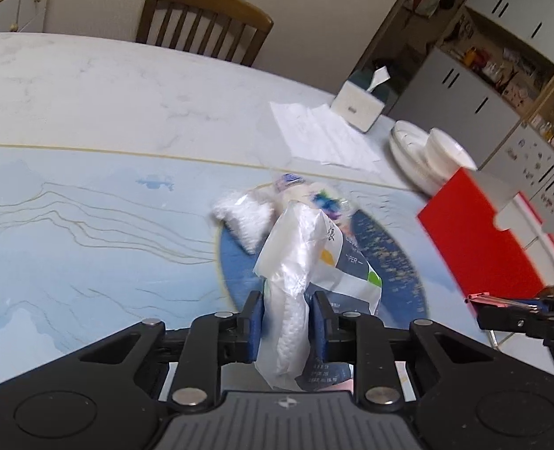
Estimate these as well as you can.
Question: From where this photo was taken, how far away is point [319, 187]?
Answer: Estimated at 12.6 inches.

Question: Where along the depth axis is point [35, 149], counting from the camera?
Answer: Maybe 9.9 inches.

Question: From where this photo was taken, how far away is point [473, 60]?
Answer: The depth is 81.5 inches.

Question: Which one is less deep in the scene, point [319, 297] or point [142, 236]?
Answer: Looks like point [319, 297].

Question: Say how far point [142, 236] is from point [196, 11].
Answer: roughly 41.0 inches

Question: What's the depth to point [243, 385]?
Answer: It's about 8.0 inches away.

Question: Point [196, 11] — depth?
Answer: Looks like 37.5 inches.

